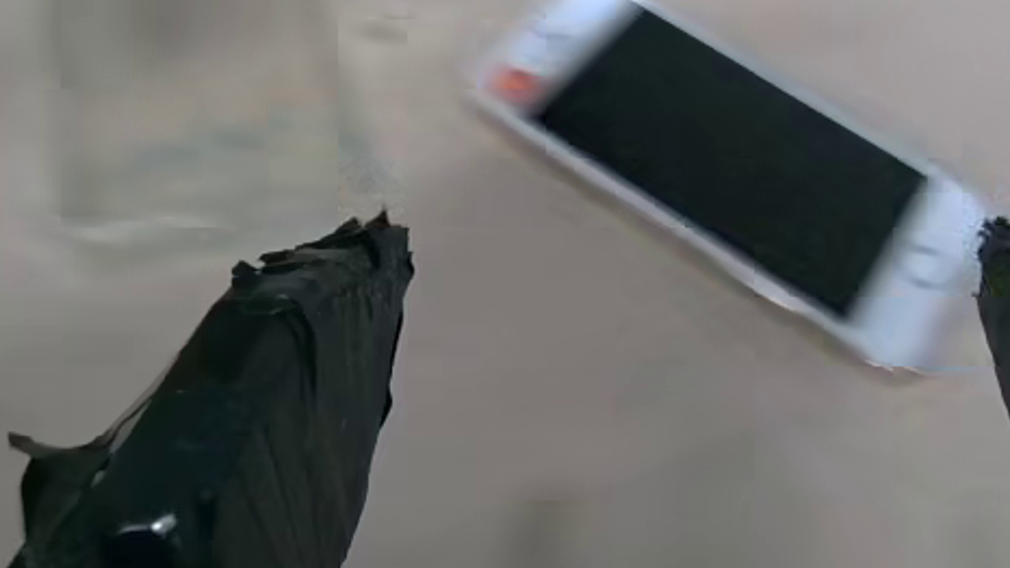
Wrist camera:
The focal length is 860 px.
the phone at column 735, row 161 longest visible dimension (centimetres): 11.9
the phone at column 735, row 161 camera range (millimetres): 196
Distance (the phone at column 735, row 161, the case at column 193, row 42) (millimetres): 130
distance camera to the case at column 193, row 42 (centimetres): 20.1
